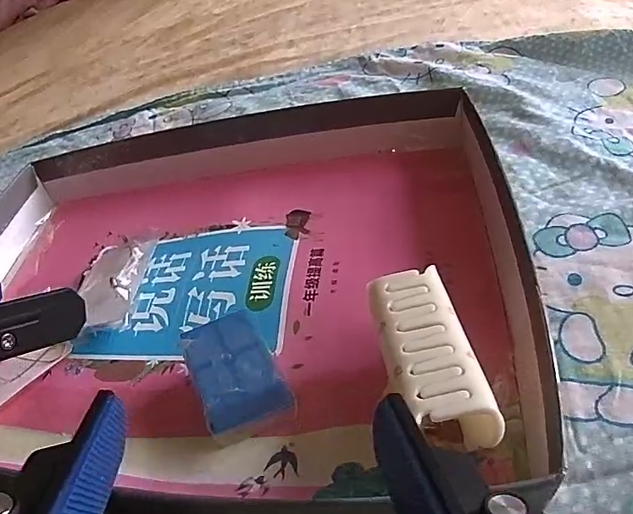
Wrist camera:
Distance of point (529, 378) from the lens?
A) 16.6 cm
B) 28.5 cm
A
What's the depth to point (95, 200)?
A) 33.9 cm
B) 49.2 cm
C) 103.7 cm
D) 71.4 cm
A
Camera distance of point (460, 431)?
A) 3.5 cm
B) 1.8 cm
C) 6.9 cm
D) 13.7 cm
D
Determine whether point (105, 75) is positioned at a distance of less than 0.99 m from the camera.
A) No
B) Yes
B
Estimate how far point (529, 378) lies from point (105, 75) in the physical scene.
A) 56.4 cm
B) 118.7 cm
A
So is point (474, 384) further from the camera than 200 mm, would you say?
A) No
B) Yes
A
